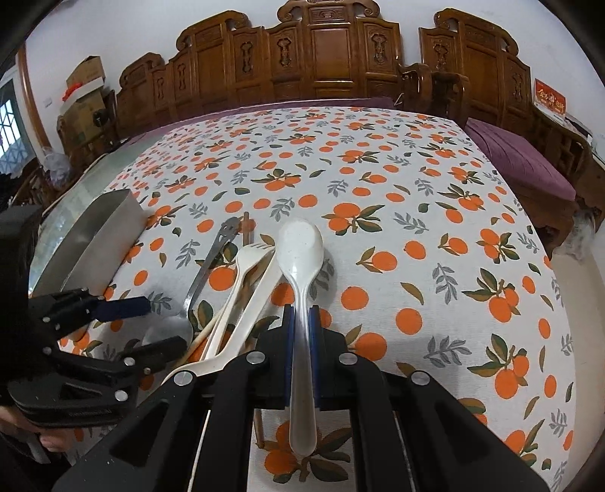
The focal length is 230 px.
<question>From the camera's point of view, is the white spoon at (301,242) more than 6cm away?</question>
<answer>Yes</answer>
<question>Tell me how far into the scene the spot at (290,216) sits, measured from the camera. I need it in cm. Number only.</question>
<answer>23.9</answer>
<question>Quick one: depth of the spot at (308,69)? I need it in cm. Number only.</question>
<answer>90.5</answer>
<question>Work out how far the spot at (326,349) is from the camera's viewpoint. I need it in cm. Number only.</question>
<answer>8.6</answer>
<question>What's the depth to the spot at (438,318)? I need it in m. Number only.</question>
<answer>0.149</answer>
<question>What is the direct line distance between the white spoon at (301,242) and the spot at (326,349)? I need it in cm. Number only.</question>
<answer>7.6</answer>
